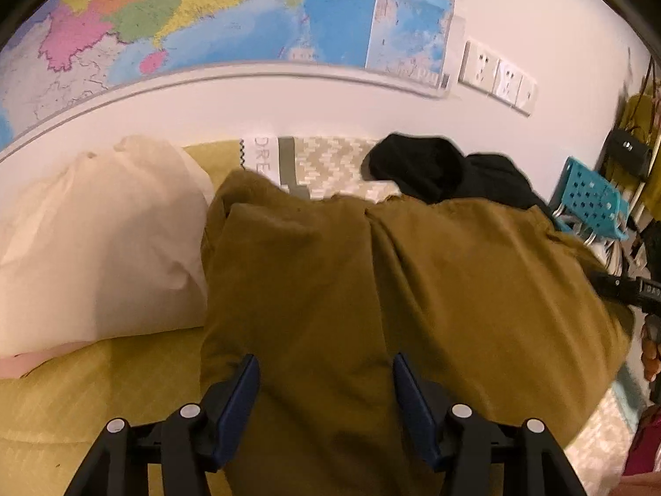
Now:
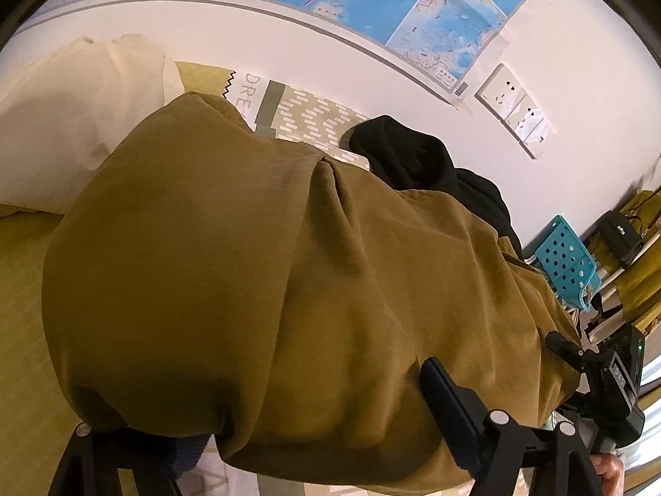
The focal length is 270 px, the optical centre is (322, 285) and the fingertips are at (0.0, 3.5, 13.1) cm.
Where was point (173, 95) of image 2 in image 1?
[208, 190]
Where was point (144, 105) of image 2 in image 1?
[188, 207]
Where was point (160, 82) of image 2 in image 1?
[191, 179]
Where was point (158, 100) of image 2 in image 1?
[199, 200]
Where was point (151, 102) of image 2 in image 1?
[194, 203]
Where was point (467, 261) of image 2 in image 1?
[522, 266]
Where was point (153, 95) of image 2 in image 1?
[193, 196]
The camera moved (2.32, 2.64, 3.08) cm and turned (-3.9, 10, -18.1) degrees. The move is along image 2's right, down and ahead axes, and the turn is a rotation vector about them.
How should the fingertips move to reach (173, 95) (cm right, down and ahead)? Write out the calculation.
In image 1: (208, 190)
Lens distortion: too large to triangulate
Estimated depth ≈ 16.6 cm
Right of the camera ≈ -13.2 cm
Down from the camera ≈ -16.7 cm
From the fingertips = (right, down, depth) − fingertips = (-13.2, -16.7, 16.6) − (0.0, 3.5, 13.1) = (-13.2, -20.2, 3.5) cm
Would closing now pinch that exact spot? no
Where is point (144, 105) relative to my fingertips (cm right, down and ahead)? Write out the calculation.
In image 1: (188, 207)
Lens distortion: too large to triangulate
Estimated depth ≈ 13.8 cm
Right of the camera ≈ -13.7 cm
Down from the camera ≈ -13.9 cm
From the fingertips = (right, down, depth) − fingertips = (-13.7, -13.9, 13.8) − (0.0, 3.5, 13.1) = (-13.7, -17.4, 0.7) cm
Would closing now pinch that exact spot? no
